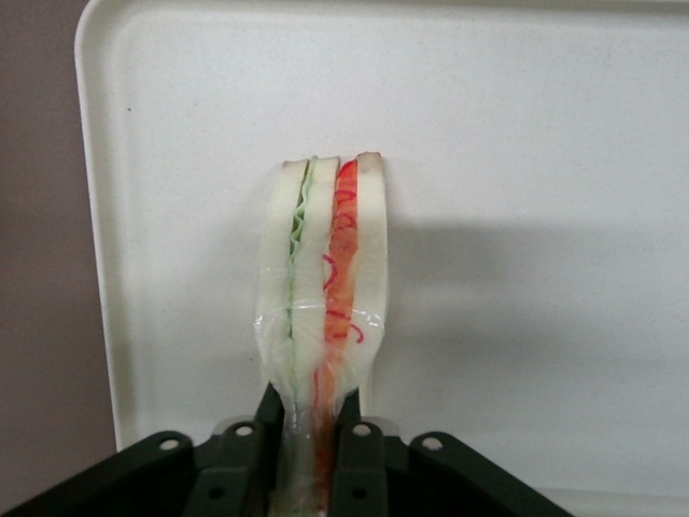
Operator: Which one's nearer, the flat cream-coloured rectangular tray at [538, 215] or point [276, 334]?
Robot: point [276, 334]
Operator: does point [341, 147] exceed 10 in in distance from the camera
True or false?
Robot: false
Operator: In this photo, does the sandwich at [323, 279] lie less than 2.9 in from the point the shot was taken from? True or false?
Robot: false
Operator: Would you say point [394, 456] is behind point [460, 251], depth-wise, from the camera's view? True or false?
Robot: false
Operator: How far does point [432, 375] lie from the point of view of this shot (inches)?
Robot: 8.8 in
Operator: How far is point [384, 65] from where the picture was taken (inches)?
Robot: 7.3 in
